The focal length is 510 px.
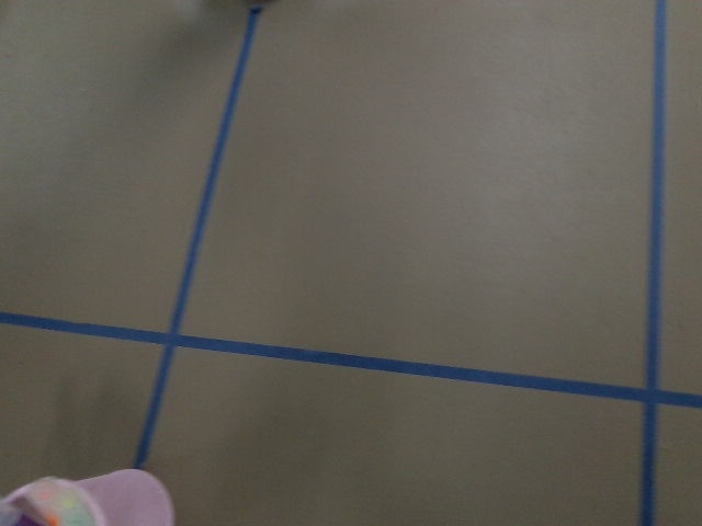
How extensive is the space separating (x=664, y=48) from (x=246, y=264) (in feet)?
1.437

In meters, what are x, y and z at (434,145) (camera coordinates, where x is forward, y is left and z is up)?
(0.472, -0.078, 0.108)

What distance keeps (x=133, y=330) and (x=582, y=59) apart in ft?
1.598

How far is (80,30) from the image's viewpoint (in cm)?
57.0

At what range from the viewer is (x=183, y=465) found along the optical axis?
0.414m

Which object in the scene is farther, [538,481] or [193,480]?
[193,480]

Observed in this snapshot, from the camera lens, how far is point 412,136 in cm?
47.7

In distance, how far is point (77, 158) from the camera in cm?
51.8

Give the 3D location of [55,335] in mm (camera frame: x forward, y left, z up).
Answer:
(461, 270, -68)

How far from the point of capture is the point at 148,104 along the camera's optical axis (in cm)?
52.6

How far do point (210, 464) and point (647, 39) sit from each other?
0.549 metres

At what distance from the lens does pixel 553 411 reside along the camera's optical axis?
1.286ft

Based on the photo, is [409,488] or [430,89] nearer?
[409,488]

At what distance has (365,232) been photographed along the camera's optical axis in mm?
454

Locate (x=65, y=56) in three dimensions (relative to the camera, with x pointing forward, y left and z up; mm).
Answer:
(561, 318, 228)

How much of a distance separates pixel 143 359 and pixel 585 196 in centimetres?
41.2

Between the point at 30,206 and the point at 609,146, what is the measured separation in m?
0.557

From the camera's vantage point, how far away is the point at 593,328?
0.406 metres

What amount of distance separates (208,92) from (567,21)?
36.4 centimetres

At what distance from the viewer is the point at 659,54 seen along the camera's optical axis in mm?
470

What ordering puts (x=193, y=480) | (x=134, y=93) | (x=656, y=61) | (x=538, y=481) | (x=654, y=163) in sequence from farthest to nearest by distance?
1. (x=134, y=93)
2. (x=656, y=61)
3. (x=654, y=163)
4. (x=193, y=480)
5. (x=538, y=481)

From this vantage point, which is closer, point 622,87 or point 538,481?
point 538,481

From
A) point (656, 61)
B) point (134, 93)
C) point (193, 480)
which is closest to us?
point (193, 480)
